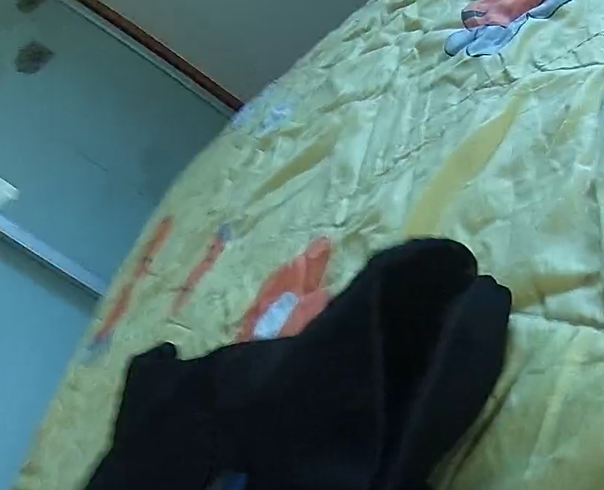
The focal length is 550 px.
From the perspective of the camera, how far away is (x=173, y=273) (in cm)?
58.2

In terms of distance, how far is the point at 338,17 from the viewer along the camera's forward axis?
5.057 ft

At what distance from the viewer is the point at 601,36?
21.5cm

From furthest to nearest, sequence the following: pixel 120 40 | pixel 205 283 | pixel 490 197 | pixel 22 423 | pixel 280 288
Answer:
pixel 120 40 → pixel 22 423 → pixel 205 283 → pixel 280 288 → pixel 490 197

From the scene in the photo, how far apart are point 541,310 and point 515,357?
0.018 metres

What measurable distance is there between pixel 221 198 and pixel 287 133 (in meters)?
0.115

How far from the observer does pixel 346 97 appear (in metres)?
0.455

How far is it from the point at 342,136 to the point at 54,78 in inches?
57.76

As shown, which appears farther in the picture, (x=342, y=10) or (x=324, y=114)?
(x=342, y=10)

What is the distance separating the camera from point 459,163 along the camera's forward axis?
251 millimetres

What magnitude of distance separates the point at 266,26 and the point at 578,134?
1.605 meters

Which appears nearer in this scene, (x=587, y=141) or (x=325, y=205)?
(x=587, y=141)

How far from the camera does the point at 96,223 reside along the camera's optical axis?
1465mm

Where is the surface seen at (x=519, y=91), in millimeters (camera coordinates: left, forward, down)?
(-100, 244, -75)

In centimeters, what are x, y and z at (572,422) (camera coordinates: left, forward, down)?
(-6.7, 12.1, 4.1)

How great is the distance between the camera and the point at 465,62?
0.315 meters

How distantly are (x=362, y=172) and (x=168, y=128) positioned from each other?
5.032ft

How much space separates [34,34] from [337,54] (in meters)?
1.398

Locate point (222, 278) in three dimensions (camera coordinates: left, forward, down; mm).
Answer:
(61, 432, 25)

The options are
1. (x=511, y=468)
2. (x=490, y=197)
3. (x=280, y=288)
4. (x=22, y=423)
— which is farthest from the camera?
(x=22, y=423)

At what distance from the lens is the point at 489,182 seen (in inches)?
8.69

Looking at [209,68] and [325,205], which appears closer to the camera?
[325,205]

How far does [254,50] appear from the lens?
1.728 metres
